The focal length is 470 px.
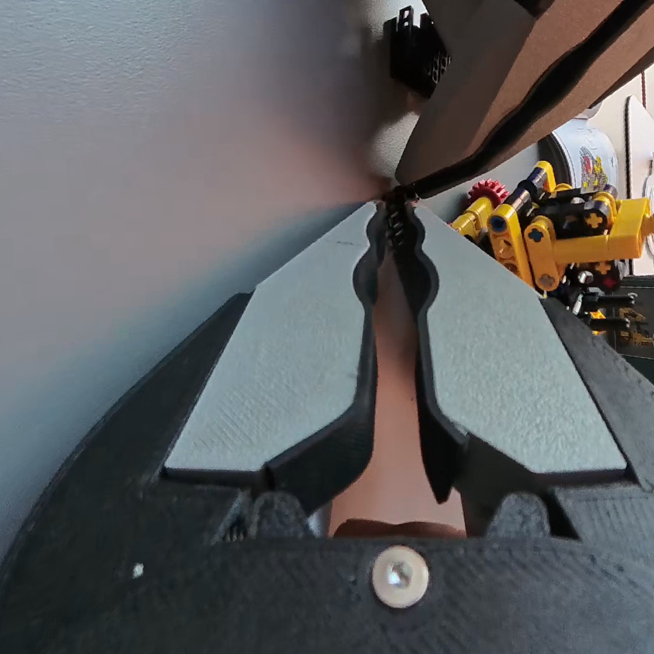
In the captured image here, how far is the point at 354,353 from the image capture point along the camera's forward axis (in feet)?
0.276

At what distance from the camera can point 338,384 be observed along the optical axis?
0.261 ft

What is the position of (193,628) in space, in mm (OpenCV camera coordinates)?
(-12, 28, 54)

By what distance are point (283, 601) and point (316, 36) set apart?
0.438 ft

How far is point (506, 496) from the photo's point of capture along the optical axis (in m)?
0.062

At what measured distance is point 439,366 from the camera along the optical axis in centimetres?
8.0

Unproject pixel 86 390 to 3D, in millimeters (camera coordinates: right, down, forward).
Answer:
(-43, 10, 99)

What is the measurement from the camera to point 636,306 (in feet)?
1.062

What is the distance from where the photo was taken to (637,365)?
331 millimetres

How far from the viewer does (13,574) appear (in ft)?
0.211

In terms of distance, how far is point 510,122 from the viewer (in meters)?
0.138

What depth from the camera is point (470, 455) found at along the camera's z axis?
0.228ft

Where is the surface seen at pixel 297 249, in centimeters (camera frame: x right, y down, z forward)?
(-0.7, -2.2, 13.0)
